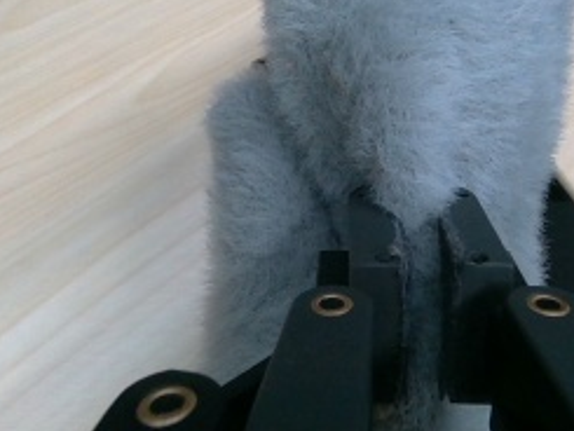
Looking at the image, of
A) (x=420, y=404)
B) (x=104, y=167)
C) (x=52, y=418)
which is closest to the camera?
(x=420, y=404)

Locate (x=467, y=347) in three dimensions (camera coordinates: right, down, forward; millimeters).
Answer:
(28, 21, 78)

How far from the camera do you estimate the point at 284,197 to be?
116 millimetres

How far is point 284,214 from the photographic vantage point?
0.114 m

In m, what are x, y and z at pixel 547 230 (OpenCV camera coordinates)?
(0.106, 0.006, 0.194)

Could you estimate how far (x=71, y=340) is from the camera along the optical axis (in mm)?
188

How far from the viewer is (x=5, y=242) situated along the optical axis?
201 millimetres

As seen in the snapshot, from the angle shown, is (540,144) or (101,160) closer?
(540,144)

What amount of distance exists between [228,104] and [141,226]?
0.290 ft

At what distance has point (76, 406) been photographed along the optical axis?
0.587 ft

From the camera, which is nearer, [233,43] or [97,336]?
[97,336]

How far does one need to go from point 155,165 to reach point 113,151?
18 mm

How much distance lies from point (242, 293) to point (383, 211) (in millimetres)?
35

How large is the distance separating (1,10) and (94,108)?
0.228ft

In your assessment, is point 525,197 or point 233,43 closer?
point 525,197

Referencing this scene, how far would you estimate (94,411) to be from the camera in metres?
0.179

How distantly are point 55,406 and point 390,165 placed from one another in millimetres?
144

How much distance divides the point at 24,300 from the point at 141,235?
4.3 cm

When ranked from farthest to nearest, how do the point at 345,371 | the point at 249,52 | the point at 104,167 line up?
1. the point at 249,52
2. the point at 104,167
3. the point at 345,371

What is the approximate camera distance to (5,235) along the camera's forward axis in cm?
20.2

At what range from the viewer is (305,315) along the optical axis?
0.233 feet

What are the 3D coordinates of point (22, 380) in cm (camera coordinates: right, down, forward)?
(-8.5, 5.3, 18.2)

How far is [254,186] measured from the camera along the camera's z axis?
11.8 centimetres
